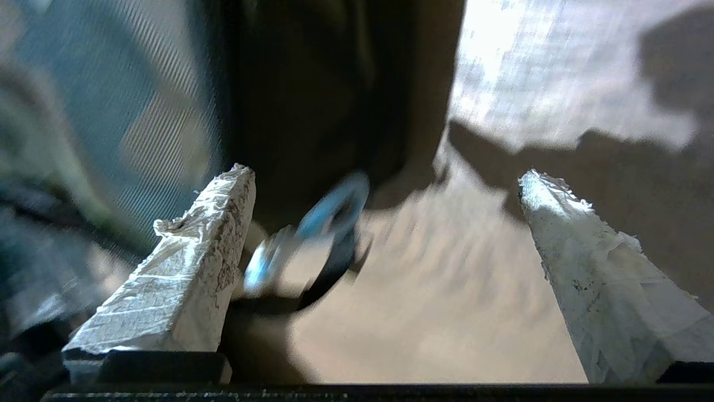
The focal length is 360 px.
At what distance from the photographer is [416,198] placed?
0.28 metres

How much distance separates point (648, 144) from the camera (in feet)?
0.64

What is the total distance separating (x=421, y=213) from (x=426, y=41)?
0.402ft

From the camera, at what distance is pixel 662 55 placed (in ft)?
0.59

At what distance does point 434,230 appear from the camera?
0.913ft

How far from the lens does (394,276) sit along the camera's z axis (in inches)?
12.32

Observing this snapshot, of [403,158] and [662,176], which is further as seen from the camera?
[403,158]

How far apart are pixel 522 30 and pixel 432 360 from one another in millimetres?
271

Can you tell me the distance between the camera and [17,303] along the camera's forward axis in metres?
0.62

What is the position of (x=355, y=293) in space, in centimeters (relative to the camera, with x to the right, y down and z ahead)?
(-0.4, 8.7, 34.3)

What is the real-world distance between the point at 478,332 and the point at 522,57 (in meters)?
0.21

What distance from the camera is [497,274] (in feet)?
0.87

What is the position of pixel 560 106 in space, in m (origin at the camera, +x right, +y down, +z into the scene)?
(0.119, -0.057, 0.211)

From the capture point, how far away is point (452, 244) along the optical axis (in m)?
0.28

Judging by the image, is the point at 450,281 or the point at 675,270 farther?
the point at 450,281

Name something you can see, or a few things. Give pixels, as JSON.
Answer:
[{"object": "metal zip ring", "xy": [312, 234]}]

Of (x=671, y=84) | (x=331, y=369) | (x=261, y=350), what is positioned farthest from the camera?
(x=261, y=350)

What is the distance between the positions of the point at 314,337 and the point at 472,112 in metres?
0.29
